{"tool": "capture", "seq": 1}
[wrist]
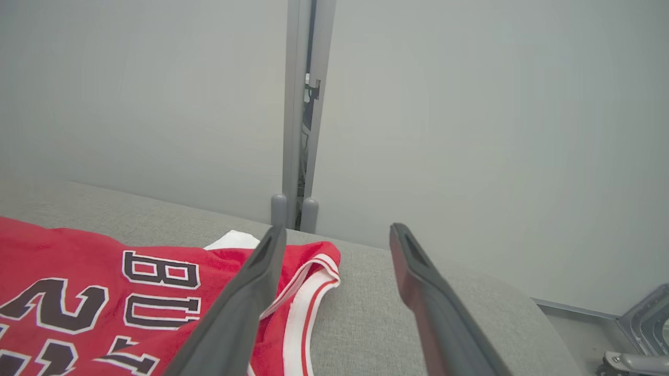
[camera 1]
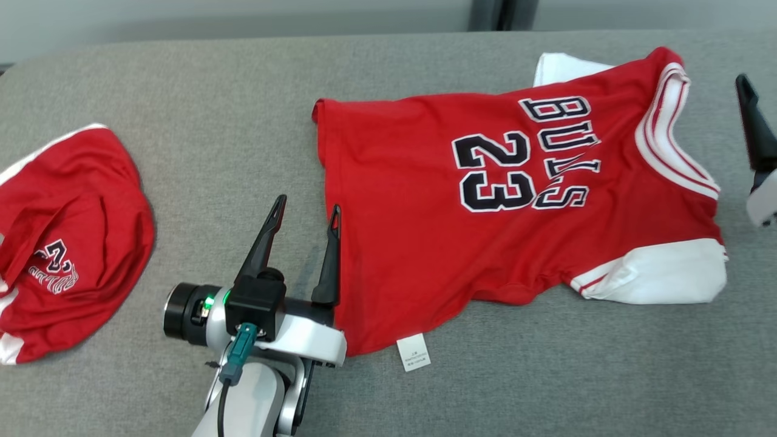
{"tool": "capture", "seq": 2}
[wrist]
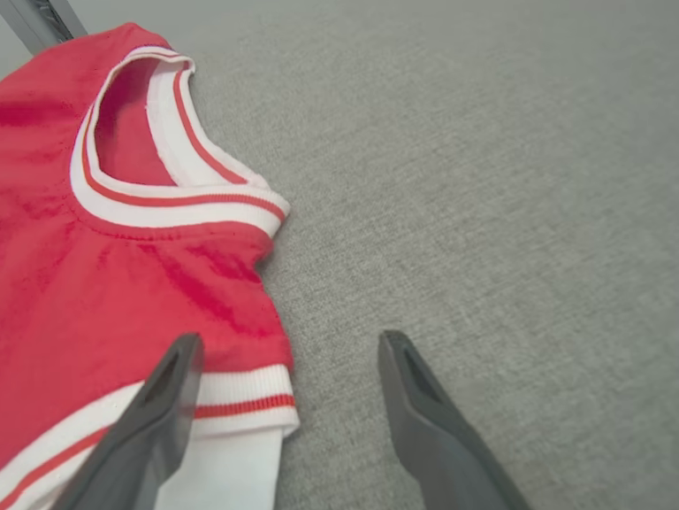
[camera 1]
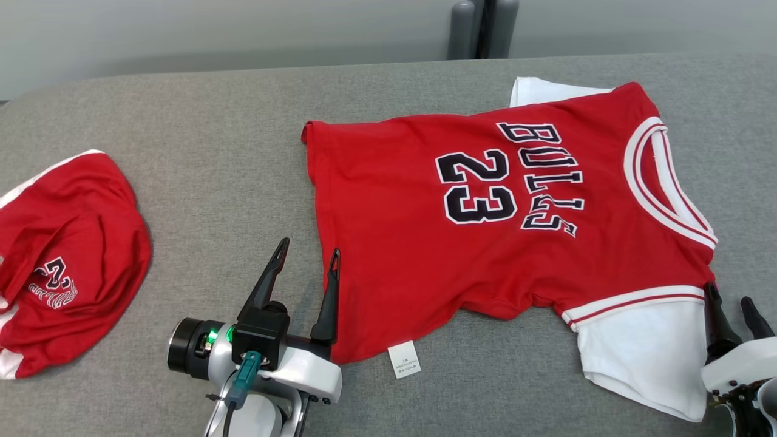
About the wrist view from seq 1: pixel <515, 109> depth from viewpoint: 447 mm.
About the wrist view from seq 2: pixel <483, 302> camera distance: 113 mm.
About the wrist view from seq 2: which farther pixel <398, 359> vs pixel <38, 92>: Pixel <38, 92>.
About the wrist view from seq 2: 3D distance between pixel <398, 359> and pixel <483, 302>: 32 mm.
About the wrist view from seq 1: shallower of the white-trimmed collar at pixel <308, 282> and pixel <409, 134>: The white-trimmed collar at pixel <308, 282>.
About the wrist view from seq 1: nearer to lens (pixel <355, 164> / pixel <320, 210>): Pixel <355, 164>.
